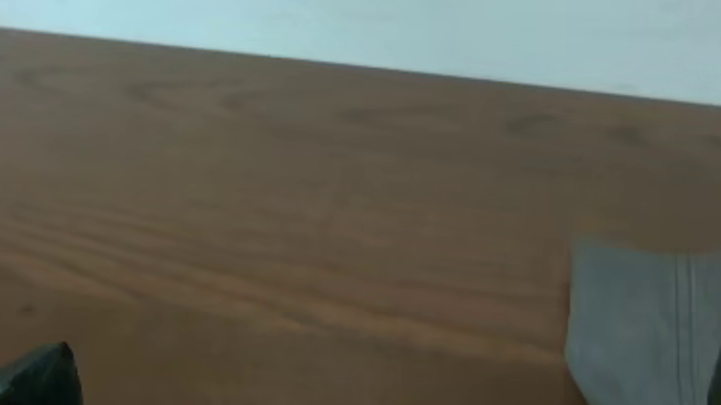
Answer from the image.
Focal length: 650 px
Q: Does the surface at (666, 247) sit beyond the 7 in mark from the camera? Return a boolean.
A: true
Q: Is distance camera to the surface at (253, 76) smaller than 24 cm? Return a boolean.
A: false
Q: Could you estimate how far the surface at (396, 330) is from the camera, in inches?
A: 13.2
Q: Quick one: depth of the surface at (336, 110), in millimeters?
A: 539
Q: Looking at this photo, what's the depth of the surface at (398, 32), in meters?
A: 0.587
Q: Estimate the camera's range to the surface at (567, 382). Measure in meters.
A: 0.309
